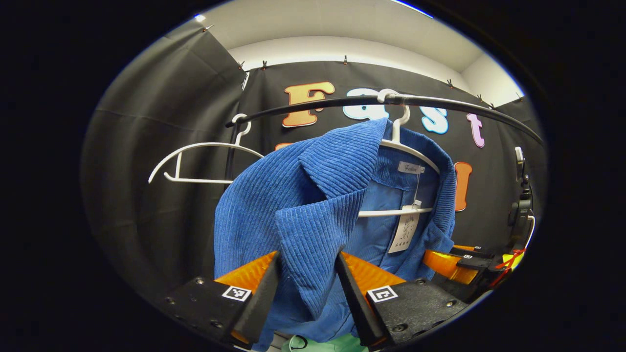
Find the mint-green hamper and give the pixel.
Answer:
[318, 345]

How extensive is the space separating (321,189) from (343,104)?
170 mm

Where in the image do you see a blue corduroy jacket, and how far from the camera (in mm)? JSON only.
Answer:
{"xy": [293, 195], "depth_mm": 128}

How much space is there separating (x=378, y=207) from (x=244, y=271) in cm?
16.8

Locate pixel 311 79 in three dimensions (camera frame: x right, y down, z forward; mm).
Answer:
(-2, -638, 719)

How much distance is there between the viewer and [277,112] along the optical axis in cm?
26.8

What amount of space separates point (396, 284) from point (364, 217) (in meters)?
0.119

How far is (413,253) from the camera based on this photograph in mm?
184

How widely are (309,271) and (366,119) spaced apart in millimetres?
720

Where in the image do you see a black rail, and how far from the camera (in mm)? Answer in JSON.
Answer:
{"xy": [318, 104], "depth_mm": 224}

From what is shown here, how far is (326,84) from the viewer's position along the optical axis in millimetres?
694

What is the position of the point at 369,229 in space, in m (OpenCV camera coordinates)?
(0.076, 0.075, 0.186)

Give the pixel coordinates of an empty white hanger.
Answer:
(199, 144)

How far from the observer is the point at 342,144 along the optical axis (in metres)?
0.127

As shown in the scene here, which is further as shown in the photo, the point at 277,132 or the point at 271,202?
the point at 277,132

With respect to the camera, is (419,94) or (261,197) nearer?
(261,197)

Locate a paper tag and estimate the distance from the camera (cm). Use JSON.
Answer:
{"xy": [405, 230], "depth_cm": 18.9}

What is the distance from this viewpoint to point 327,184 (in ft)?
0.376

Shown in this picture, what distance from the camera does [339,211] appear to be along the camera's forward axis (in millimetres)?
109

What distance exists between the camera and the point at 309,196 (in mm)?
129

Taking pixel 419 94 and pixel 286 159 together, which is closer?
pixel 286 159

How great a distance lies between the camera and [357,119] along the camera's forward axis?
65.6 centimetres
